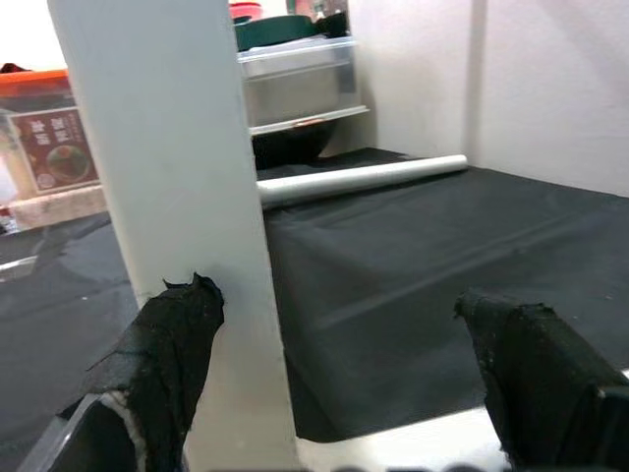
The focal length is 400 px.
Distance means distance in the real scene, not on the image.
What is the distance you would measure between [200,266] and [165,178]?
23mm

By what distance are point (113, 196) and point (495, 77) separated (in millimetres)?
652

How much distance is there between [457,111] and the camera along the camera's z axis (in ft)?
2.275

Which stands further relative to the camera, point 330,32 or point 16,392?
point 330,32

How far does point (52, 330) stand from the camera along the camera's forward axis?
1.224ft

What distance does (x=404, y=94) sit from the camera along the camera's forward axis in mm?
785

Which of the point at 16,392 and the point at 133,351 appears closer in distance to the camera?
the point at 133,351

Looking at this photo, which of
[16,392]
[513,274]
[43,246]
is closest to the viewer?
[16,392]

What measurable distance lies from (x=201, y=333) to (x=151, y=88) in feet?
0.181

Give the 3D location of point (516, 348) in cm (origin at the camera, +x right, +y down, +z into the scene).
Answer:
(4.0, 2.3, 8.0)

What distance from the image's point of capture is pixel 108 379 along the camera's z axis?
0.061 meters

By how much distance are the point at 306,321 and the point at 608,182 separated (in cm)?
43.1

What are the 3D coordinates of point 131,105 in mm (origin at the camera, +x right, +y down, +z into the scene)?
(-40, -27, 85)

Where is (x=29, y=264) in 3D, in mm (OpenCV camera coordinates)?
(-390, 40, 542)

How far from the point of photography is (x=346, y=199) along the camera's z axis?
0.627 m

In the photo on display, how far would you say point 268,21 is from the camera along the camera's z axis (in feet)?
2.644

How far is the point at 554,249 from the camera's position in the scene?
397 mm

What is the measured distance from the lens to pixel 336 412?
0.244 m

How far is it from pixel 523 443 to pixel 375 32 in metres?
0.845

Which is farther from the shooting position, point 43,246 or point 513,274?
point 43,246

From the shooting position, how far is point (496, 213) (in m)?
0.496

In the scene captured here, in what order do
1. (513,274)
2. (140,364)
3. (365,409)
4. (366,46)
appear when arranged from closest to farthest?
(140,364) → (365,409) → (513,274) → (366,46)

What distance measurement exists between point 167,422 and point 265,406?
0.049m
